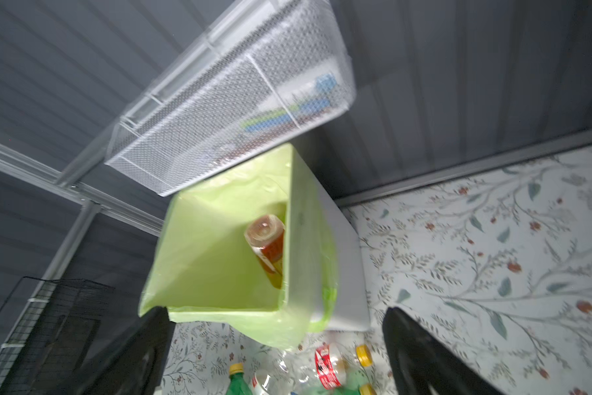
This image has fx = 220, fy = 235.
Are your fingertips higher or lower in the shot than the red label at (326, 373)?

higher

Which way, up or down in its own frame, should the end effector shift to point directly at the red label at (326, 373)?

down

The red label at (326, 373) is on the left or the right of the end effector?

right

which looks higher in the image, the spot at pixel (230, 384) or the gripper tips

the gripper tips

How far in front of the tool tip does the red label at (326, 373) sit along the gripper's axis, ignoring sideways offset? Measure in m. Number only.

0.151

